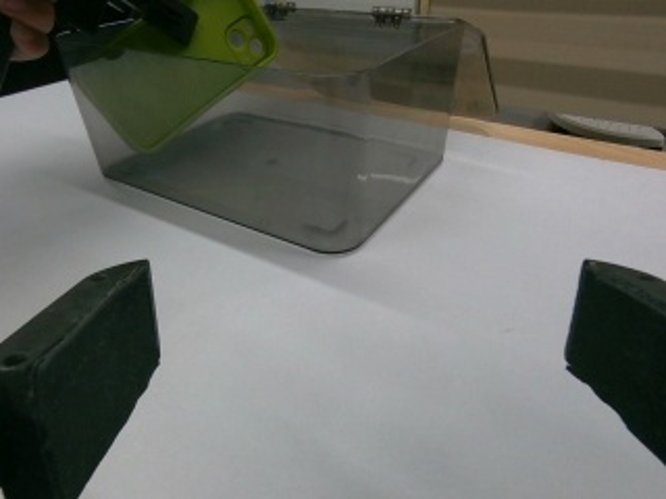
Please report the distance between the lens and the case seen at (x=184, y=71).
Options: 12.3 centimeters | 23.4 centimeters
23.4 centimeters

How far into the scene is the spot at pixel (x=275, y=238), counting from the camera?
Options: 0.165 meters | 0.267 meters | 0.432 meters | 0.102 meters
0.267 meters

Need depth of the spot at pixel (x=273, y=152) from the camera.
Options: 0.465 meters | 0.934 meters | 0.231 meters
0.231 meters

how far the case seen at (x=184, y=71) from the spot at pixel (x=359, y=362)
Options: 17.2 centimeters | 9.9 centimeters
17.2 centimeters

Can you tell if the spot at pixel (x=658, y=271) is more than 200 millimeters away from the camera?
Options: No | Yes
Yes

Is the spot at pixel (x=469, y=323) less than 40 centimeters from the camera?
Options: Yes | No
Yes

